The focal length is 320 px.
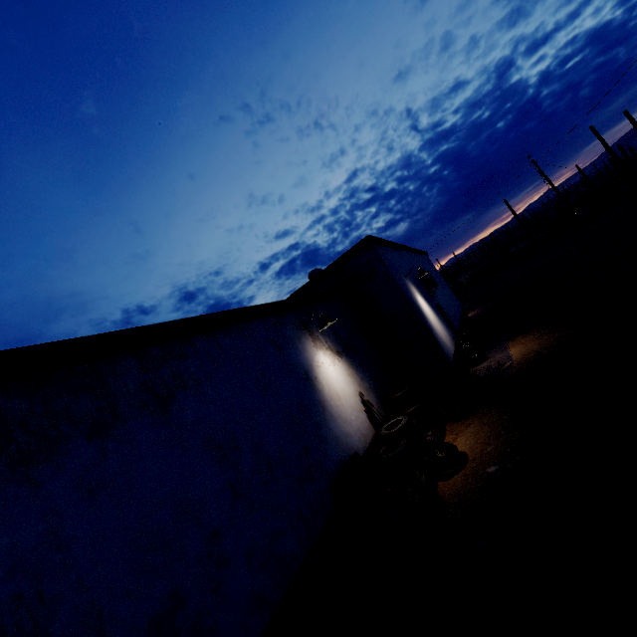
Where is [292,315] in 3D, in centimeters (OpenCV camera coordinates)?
(-57, -7, 683)

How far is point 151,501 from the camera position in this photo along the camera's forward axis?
3012mm

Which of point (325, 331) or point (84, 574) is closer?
point (84, 574)

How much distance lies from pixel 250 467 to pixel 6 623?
229cm

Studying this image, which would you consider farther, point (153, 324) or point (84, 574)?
point (153, 324)

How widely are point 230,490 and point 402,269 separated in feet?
29.3

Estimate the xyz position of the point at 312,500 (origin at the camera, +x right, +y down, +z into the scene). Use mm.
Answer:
(-92, 2575, 4516)

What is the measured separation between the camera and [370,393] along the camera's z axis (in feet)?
25.2

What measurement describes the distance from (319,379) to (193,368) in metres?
2.78

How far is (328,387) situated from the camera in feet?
21.0

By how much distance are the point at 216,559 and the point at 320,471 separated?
208cm

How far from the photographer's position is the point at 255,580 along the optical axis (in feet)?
11.0

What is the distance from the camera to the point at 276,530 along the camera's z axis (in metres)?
3.83

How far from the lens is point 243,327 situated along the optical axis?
5375 mm

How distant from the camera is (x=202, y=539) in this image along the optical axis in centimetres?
317

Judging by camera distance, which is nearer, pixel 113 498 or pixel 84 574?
pixel 84 574

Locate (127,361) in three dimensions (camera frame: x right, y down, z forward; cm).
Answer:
(-212, 48, 355)

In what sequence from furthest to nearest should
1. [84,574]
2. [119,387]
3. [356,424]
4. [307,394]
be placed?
1. [356,424]
2. [307,394]
3. [119,387]
4. [84,574]

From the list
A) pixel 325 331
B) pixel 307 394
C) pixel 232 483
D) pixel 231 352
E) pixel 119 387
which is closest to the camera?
pixel 119 387

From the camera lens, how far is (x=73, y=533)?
249cm

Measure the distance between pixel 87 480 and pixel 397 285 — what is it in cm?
789

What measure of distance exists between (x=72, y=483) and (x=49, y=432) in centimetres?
47

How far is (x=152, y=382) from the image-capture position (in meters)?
3.64
